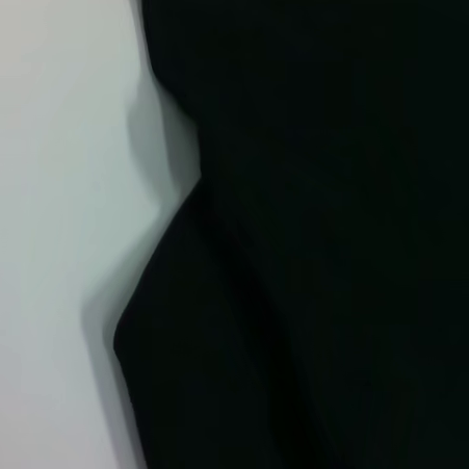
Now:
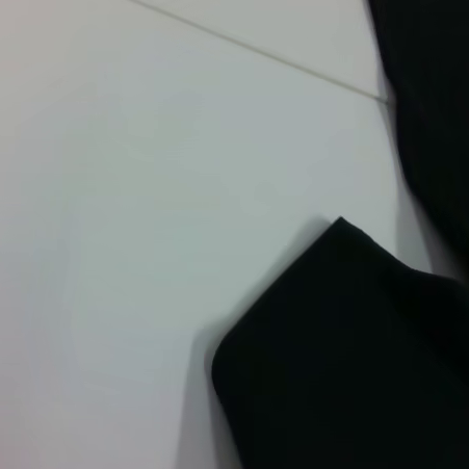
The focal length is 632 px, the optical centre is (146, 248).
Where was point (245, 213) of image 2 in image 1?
out of view
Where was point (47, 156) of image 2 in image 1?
out of view
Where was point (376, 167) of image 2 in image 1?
[118, 56]
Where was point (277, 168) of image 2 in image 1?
out of view
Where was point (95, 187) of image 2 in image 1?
out of view
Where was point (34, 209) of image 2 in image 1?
out of view
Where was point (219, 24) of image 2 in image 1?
out of view
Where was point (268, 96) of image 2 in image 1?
out of view
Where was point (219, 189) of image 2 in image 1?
out of view
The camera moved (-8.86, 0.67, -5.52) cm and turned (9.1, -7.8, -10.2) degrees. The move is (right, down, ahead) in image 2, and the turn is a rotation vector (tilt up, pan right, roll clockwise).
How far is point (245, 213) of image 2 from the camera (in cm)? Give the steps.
Same point in image 1: out of view, so can't triangulate
Estimated depth ≈ 29.7 cm
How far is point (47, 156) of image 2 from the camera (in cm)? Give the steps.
Same point in image 1: out of view, so can't triangulate
Estimated depth ≈ 28.3 cm
